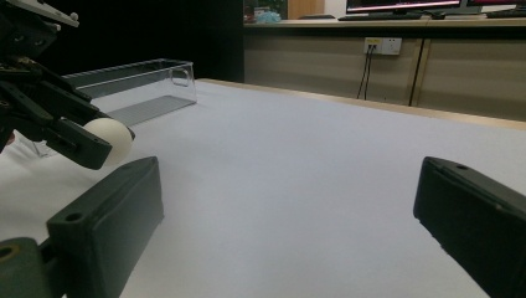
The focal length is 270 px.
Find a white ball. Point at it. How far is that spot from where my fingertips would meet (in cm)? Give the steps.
Where the fingertips would meet: at (283, 164), depth: about 11.2 cm
White ball: at (104, 127), depth: about 21.2 cm
Ahead = object depth - fingertip depth = 21.2 - 11.2 = 10.0 cm
Right of the fingertips: about -13.4 cm
Down from the fingertips: about -2.4 cm
Total distance = sqrt(ahead^2 + right^2 + down^2) = sqrt(10.0^2 + (-13.4)^2 + (-2.4)^2) = 16.9 cm
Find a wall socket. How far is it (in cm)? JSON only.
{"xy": [387, 45], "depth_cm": 136.2}
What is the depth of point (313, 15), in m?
1.905
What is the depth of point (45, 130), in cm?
18.6
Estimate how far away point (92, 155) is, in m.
0.195
